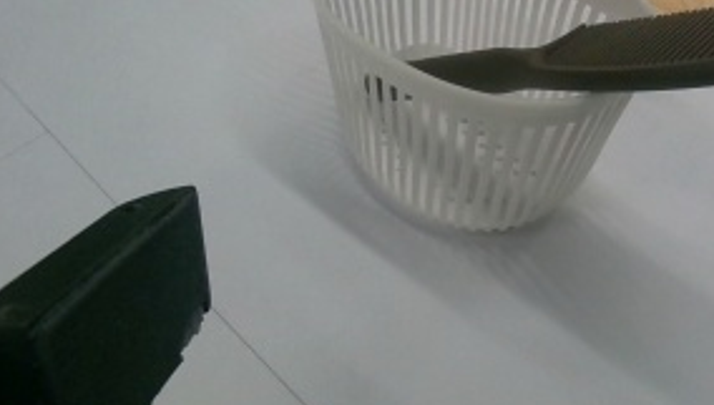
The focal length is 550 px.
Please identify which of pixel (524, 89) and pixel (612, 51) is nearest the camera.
Pixel (612, 51).

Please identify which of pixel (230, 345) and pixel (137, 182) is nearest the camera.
Pixel (230, 345).

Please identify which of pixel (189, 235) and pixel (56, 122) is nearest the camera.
Pixel (189, 235).

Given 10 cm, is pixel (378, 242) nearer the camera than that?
No.

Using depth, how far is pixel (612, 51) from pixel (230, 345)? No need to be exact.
18 cm.

